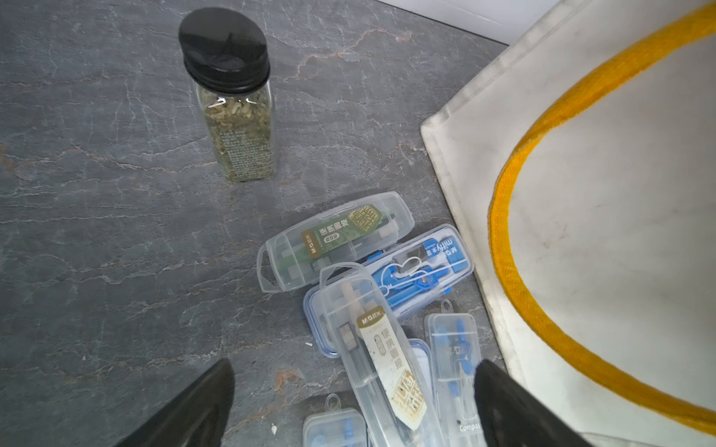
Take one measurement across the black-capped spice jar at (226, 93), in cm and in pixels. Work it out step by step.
True size ≈ 3.9 cm
Edges: (197, 100), (269, 85)
Size in the image = √((269 − 197)² + (100 − 85)²) = 74 px
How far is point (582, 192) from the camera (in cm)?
19.6
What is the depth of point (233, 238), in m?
0.199
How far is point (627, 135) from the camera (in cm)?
16.7
